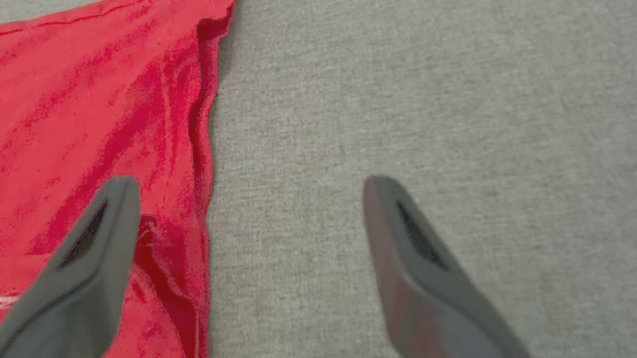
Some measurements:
Of point [6, 148] and point [393, 289], the camera is farther from point [6, 148].
Seen from the camera, point [209, 211] lies at a depth of 0.203 m.
For point [4, 104] versus point [268, 238], closer to the camera is point [268, 238].
